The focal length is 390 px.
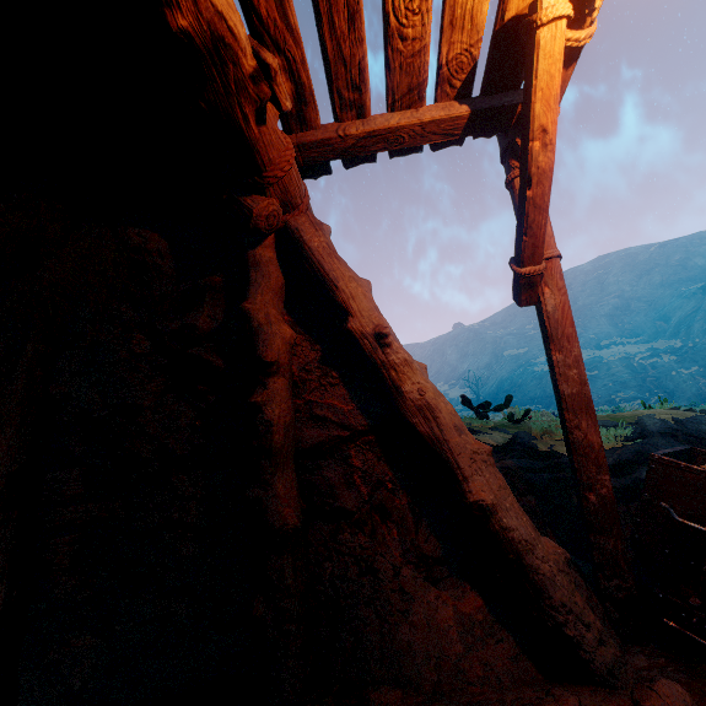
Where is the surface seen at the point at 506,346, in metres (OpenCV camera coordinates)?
(28.87, -0.95, 73.00)

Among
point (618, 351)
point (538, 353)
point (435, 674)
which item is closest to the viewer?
point (435, 674)

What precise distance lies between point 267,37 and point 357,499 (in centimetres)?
346

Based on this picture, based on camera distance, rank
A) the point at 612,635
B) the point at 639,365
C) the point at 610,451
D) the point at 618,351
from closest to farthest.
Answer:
the point at 612,635 → the point at 610,451 → the point at 639,365 → the point at 618,351

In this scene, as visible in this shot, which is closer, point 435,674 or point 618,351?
point 435,674

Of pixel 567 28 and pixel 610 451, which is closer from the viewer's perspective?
pixel 567 28

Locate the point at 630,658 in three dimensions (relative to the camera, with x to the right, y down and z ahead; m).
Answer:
(2.01, 2.22, 2.73)

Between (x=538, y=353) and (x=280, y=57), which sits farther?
(x=538, y=353)

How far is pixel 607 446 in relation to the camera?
17.0 feet

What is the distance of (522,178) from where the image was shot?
10.3 ft

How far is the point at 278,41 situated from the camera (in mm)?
2790

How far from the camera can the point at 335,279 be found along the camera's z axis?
345 cm

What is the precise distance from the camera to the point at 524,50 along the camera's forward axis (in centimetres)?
305

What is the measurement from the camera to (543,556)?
8.79ft

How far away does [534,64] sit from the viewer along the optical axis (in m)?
2.67

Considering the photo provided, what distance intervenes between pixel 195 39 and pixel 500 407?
611cm

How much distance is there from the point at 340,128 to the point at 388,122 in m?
0.42

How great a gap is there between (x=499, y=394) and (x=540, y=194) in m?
59.4

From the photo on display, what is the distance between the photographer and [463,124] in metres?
3.47

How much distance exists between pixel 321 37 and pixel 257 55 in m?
0.61

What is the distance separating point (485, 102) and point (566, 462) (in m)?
4.10

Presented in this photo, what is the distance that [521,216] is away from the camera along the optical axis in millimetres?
3275

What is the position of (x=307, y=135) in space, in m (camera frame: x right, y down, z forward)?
(-0.39, -1.89, 3.49)
